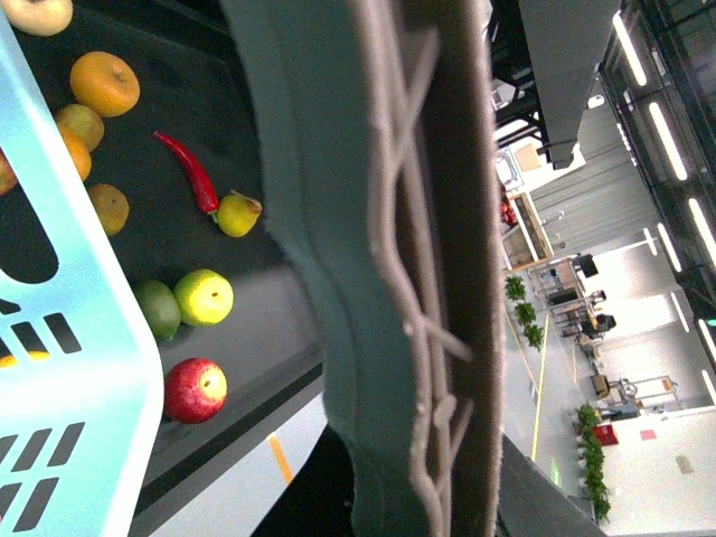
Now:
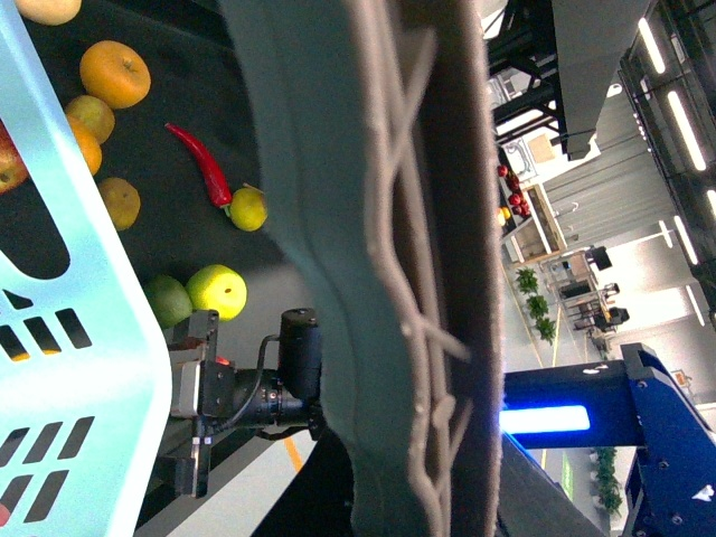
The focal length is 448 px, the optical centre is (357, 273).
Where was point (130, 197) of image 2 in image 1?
[119, 203]
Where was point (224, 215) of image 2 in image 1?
[211, 221]
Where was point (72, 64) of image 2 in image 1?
[62, 74]
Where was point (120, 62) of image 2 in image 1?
[110, 72]
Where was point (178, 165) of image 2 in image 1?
[166, 172]
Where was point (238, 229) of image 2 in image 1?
[226, 235]
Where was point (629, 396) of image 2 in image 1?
moved
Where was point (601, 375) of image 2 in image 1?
moved
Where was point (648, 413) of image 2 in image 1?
moved
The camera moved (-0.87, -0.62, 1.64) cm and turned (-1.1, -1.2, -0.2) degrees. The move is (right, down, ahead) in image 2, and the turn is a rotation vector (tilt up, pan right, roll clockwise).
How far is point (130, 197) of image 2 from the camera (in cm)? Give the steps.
Same point in image 1: (119, 203)
Lens distortion: small
Without the rotation = (119, 203) rotated by (1.1, 1.2, 0.2) degrees = (130, 194)
Parallax in y = 194 − 197 = -3 px, too small to triangulate
Depth by eye ≈ 52.2 cm
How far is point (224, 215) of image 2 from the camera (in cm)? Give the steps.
Same point in image 1: (211, 221)
Lens distortion: small
Without the rotation = (211, 221) rotated by (1.1, 1.2, 0.2) degrees = (221, 212)
Parallax in x = 221 − 224 = -3 px, too small to triangulate
Depth by eye ≈ 71.0 cm
